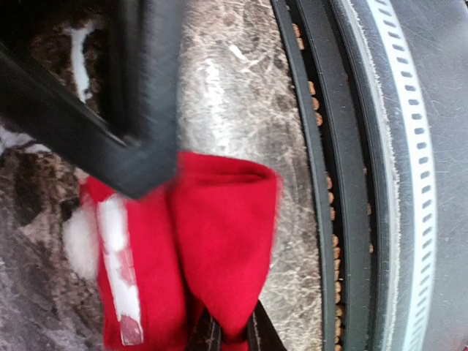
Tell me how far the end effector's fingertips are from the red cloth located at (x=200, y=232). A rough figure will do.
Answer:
About 4 cm
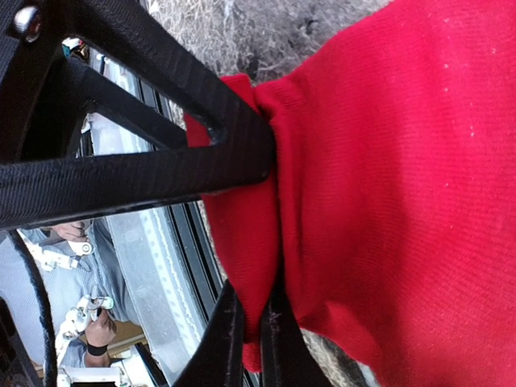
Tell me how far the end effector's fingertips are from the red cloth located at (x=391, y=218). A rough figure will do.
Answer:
About 5 cm
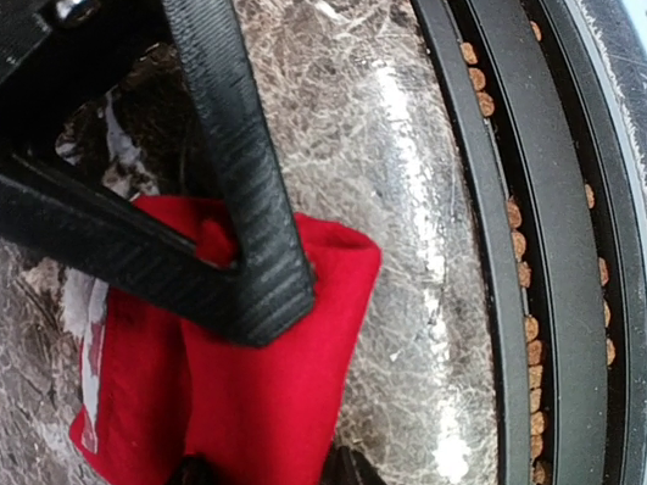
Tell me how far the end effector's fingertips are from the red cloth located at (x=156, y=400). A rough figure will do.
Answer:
About 3 cm
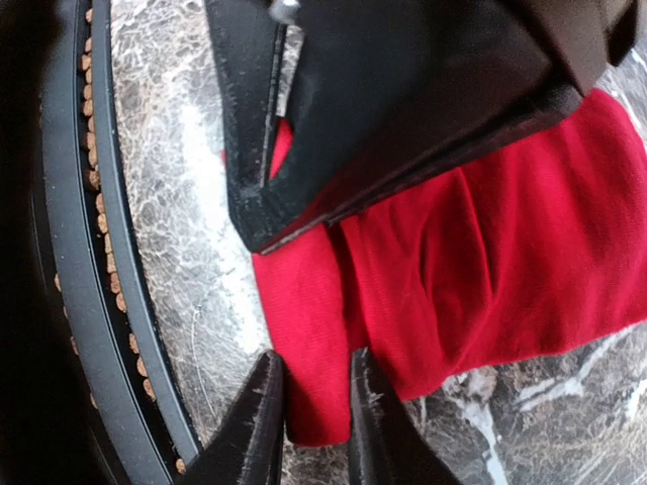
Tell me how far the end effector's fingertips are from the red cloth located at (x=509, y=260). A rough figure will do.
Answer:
About 6 cm
